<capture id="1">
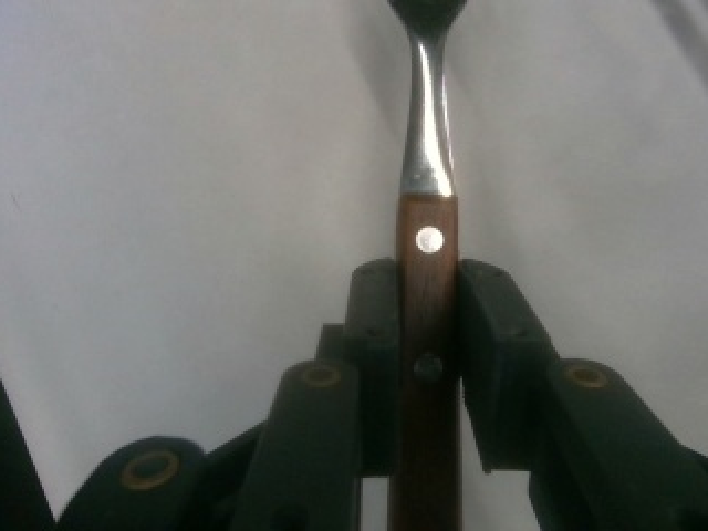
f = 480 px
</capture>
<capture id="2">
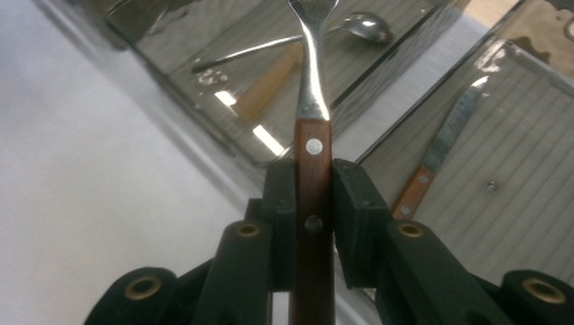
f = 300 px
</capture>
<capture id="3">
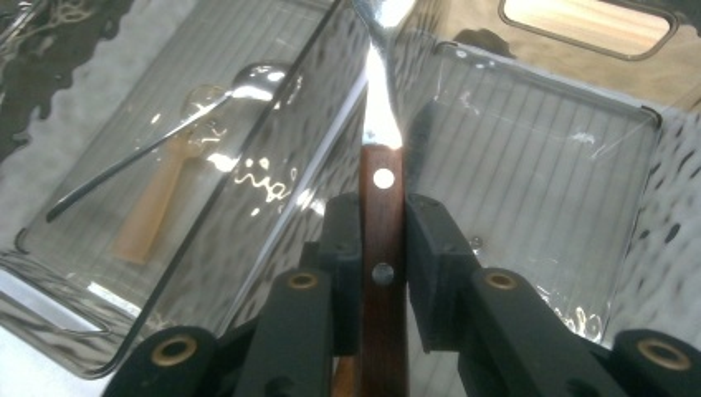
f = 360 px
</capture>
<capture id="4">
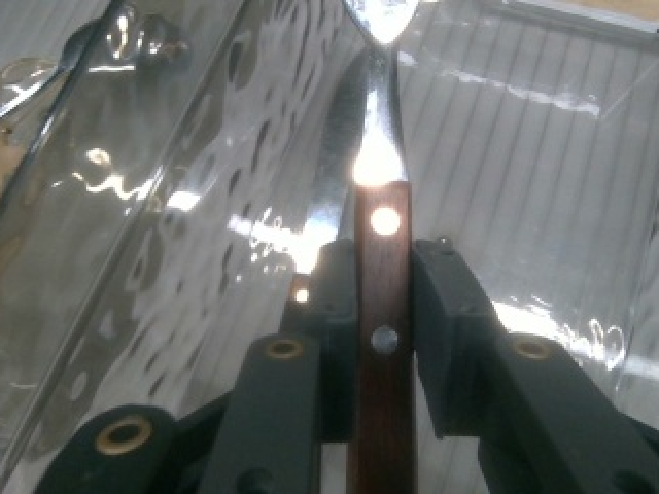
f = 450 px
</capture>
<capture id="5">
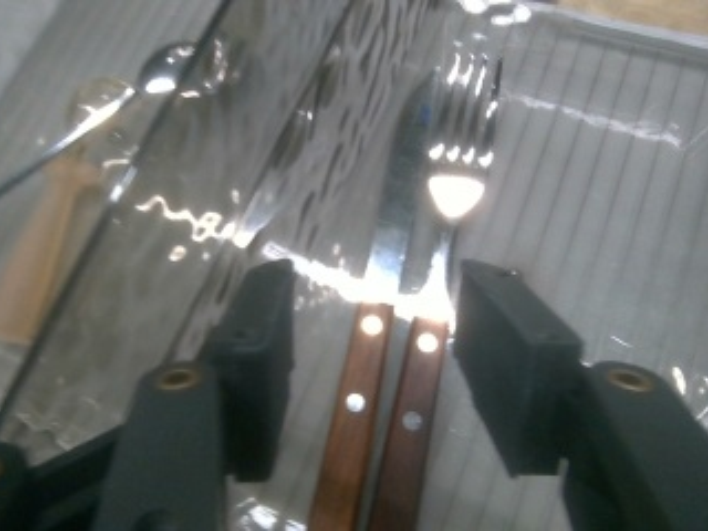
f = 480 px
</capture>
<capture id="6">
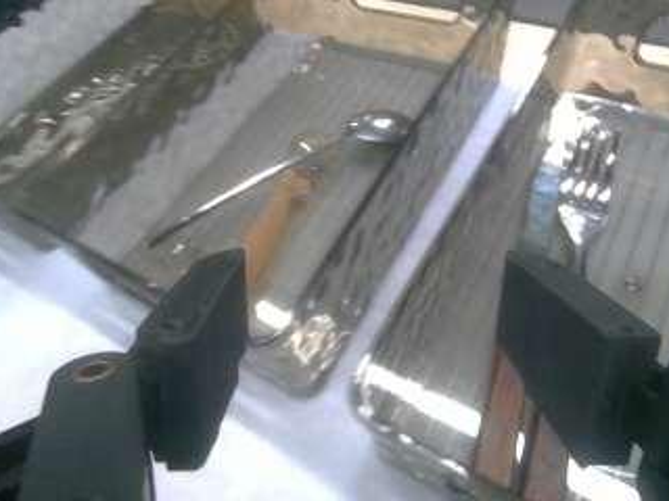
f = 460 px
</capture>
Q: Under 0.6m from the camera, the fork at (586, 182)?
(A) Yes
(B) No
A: A
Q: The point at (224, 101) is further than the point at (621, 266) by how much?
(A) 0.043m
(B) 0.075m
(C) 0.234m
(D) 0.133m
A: B
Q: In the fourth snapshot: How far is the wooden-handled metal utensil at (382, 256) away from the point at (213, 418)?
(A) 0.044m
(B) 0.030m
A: A
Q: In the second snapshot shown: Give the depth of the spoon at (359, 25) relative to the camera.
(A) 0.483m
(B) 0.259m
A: B
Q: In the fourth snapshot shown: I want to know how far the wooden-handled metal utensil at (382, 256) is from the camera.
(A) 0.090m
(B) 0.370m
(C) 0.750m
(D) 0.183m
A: A
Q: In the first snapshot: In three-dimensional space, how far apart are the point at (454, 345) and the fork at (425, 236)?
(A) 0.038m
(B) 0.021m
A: B
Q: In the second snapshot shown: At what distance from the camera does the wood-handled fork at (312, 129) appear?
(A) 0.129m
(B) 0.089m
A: B
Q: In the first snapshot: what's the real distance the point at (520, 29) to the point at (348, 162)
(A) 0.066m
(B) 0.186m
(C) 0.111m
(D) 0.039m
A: A
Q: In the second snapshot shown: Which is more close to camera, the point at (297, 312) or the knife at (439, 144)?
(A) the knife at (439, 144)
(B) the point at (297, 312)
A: B
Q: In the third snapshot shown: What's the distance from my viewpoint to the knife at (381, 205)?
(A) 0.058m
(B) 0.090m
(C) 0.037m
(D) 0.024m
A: B
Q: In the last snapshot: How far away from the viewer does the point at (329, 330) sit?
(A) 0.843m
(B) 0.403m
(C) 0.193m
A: C
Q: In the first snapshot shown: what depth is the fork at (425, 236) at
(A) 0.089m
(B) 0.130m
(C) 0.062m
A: A
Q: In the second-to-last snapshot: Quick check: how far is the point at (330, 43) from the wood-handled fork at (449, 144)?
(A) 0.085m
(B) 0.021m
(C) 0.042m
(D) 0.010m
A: A
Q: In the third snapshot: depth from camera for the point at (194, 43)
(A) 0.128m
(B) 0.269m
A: B
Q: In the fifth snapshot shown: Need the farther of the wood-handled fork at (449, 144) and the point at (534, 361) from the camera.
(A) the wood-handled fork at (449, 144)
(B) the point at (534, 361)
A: A
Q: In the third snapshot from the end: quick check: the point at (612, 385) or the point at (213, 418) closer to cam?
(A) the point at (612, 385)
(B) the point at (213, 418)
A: B
